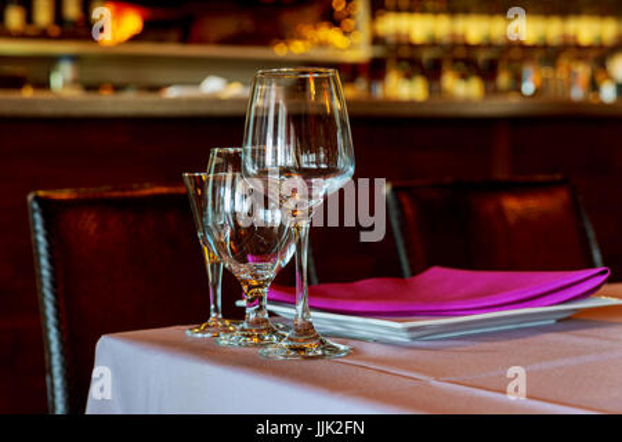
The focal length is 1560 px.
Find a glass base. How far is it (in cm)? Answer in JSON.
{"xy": [304, 350], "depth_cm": 114.6}
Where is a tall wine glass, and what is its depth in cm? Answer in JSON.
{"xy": [297, 170], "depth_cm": 113.3}
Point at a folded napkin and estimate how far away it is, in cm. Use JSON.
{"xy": [448, 292], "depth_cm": 135.2}
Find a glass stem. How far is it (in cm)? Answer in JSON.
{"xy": [302, 285], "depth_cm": 115.9}
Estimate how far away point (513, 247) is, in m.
1.89
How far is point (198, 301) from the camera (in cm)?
157.7
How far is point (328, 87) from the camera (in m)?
1.16
